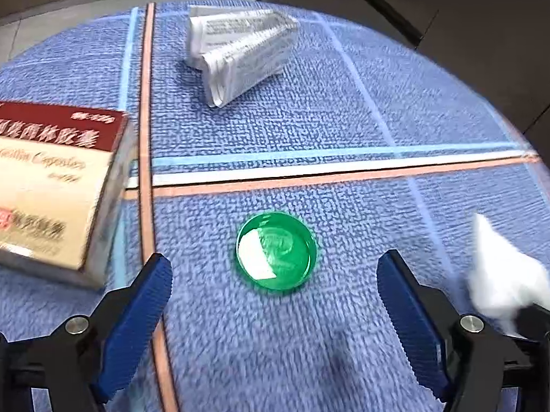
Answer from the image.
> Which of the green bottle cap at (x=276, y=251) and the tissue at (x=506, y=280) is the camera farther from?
The green bottle cap
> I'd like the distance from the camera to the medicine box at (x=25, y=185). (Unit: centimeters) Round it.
11cm
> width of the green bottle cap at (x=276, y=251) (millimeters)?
39mm
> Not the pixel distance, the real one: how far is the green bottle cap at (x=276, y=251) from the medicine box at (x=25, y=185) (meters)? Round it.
0.12m
